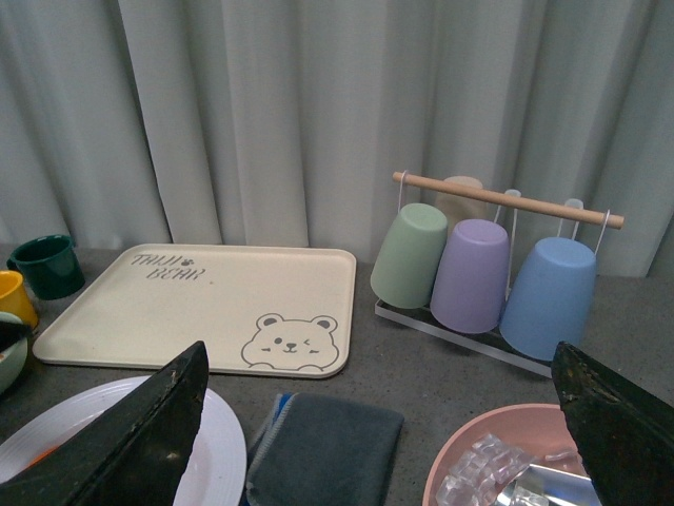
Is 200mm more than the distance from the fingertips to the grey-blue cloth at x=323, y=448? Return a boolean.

False

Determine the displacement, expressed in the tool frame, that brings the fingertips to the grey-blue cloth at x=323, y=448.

Left: 21mm, down: 263mm, forward: 161mm

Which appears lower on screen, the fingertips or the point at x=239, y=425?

The point at x=239, y=425

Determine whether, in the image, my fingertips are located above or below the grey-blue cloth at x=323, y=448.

Above

